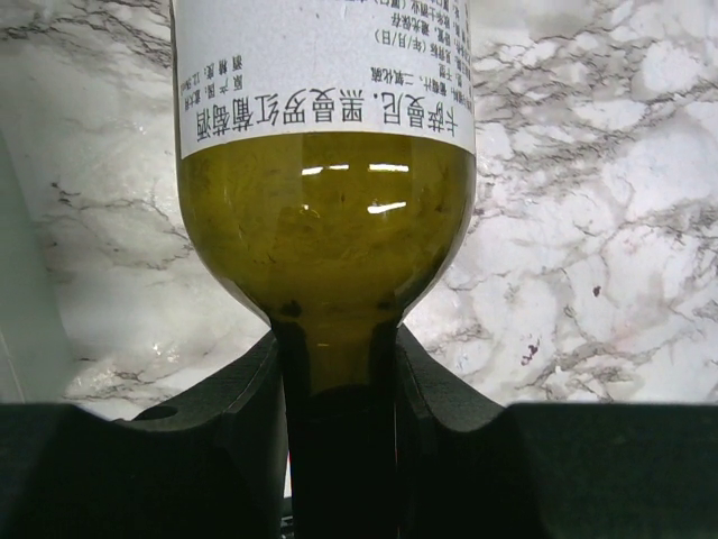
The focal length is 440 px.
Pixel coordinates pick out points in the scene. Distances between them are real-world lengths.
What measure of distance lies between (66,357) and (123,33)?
197mm

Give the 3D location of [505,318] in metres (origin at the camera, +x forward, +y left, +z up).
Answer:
(0.357, -0.116, -0.035)

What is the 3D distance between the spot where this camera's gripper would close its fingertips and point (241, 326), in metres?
0.165

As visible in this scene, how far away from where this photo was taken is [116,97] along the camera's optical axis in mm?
260

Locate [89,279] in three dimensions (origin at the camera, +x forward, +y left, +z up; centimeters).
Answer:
(26.6, 16.7, -0.2)

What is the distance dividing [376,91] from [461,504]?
0.223 ft

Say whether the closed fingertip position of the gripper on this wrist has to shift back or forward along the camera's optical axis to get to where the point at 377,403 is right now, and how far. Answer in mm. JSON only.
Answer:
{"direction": "back", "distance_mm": 38}

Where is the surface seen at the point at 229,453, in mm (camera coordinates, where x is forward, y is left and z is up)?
(69, 21, -28)

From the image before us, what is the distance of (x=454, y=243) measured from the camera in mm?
106

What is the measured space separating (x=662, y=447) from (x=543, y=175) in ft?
1.170

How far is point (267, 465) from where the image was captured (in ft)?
0.318

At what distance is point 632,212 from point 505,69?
0.172m

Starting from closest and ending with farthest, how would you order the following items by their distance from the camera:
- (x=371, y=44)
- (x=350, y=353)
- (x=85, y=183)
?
(x=371, y=44)
(x=350, y=353)
(x=85, y=183)

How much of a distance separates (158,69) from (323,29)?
23.6 cm

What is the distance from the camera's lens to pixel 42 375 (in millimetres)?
231

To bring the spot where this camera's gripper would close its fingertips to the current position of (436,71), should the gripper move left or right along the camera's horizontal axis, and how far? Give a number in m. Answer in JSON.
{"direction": "right", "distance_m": 0.021}

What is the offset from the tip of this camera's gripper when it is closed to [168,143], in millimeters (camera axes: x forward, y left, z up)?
(123, 114, 101)

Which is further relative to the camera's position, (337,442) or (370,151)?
(337,442)

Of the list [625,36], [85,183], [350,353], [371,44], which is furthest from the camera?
[625,36]

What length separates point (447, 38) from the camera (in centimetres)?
8.8

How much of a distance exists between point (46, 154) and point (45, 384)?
131 millimetres

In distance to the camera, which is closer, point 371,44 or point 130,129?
point 371,44

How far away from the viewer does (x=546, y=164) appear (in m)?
0.354

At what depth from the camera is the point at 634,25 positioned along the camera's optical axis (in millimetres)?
365

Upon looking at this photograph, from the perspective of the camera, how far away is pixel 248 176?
0.083 metres

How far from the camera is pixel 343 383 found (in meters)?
0.106

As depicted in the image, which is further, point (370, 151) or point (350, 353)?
point (350, 353)
